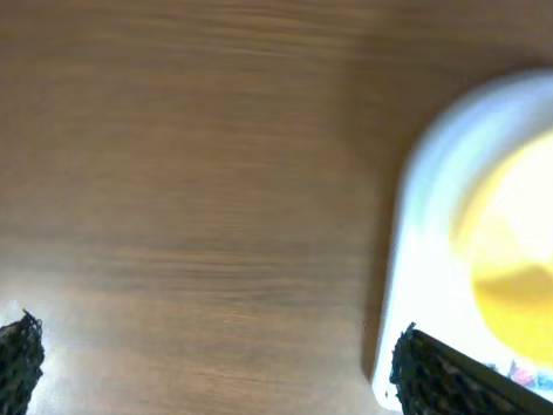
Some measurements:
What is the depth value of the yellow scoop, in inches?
8.4 in.
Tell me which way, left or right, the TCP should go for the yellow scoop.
Right.
